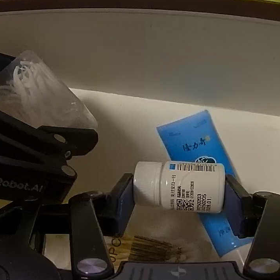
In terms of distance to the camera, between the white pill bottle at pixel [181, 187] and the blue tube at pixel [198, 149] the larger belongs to the blue tube.
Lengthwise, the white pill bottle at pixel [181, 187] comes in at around 4.0 cm.
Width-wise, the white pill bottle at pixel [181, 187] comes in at 2.2 cm.
